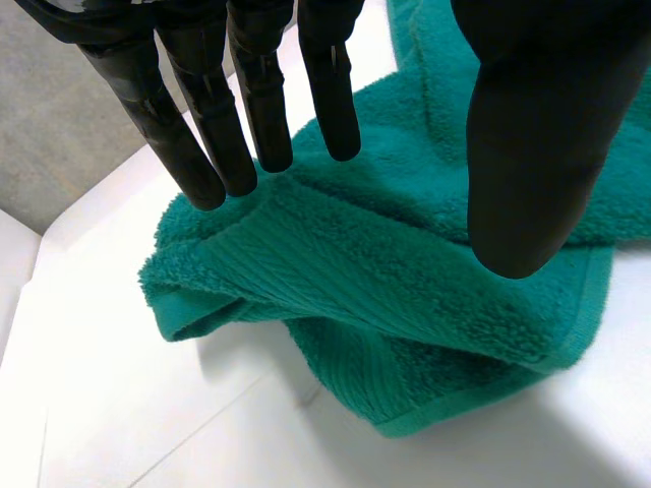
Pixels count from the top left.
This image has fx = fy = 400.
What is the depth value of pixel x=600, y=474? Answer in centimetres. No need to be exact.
Roughly 12 centimetres.
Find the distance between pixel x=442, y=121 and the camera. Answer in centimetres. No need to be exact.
Roughly 22 centimetres.
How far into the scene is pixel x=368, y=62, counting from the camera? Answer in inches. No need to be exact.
Roughly 15 inches.
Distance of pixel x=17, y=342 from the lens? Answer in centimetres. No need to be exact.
Roughly 40 centimetres.
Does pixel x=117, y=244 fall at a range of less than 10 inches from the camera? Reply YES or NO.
NO.
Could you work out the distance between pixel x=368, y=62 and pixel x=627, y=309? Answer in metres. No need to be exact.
Roughly 0.33 metres.
